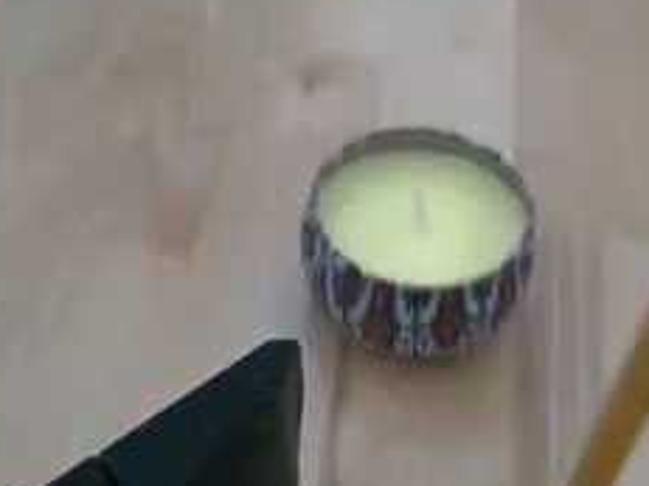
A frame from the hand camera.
Does the white candle seen at x=425, y=217 measure more than 30 mm in width?
Answer:
yes
Is it left or right that the white candle seen at x=425, y=217 needs to move in order to be horizontally centred in the image?
Answer:
left
